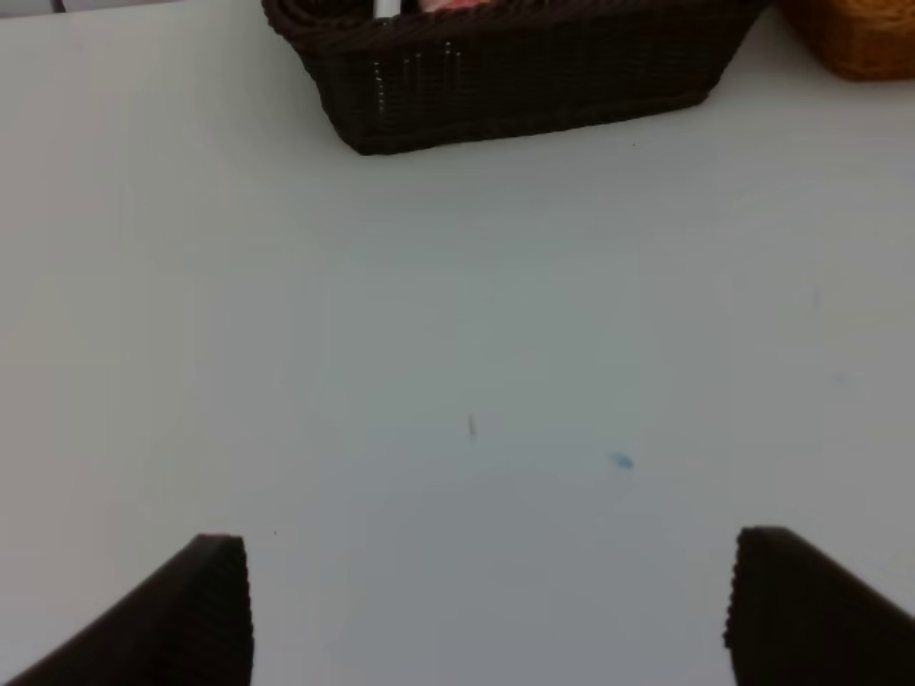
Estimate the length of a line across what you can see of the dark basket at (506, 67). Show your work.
Real size ≈ 24.8 cm
Opposite edges: (313, 77), (719, 77)
Size in pixels = 719 - 313 = 406 px
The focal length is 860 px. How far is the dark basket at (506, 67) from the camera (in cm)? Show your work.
Distance = focal length · real size / size in pixels = 860 · 24.8 / 406 = 52.5 cm
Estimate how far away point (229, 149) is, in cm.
54.5
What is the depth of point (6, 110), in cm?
56.2
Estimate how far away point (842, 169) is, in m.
0.545
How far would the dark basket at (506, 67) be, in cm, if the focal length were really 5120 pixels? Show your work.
Distance = focal length · real size / size in pixels = 5120 · 24.8 / 406 = 312.7 cm
